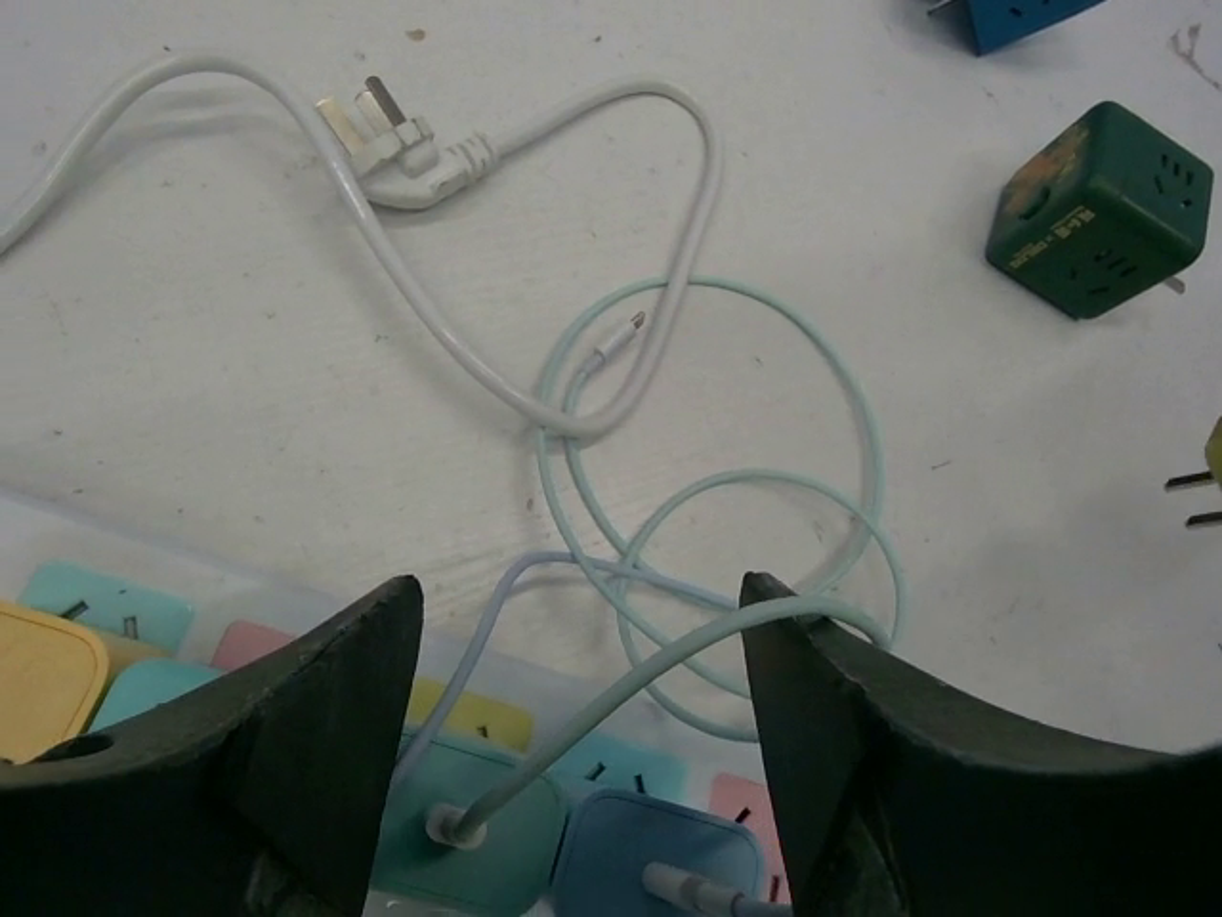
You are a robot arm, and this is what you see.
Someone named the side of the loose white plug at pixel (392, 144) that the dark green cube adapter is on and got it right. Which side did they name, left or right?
right

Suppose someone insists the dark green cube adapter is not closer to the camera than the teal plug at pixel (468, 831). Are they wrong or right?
right

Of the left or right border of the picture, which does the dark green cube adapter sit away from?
left

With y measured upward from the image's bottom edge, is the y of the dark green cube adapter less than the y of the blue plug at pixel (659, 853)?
no

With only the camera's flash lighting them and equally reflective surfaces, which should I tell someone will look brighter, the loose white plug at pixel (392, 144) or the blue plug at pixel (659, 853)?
the blue plug

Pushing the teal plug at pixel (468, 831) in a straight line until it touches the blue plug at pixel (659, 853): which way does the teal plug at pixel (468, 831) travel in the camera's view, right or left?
right

